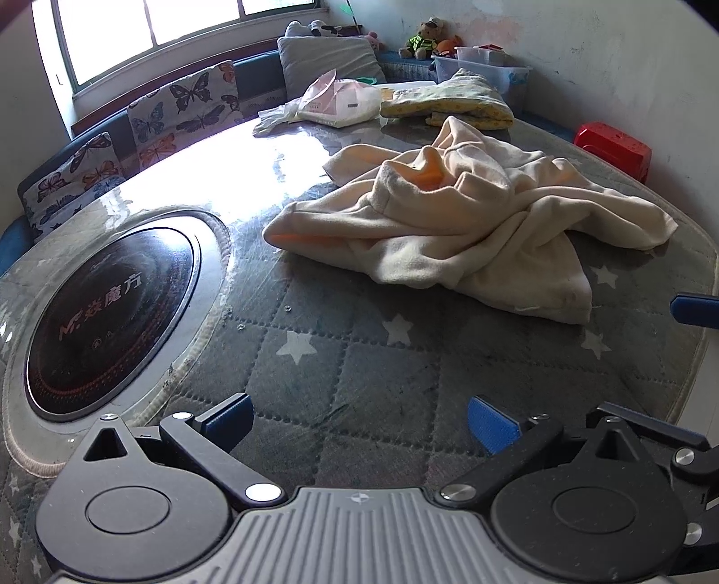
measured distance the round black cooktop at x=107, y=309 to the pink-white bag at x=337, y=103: 38 centimetres
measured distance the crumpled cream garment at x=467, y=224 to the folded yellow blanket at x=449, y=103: 31 centimetres
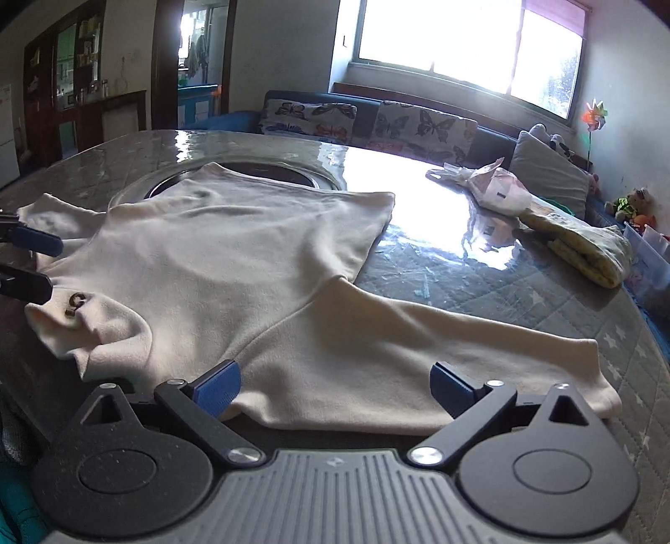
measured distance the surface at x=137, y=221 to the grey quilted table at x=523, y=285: 41 centimetres
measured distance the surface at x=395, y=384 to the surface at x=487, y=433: 10 centimetres
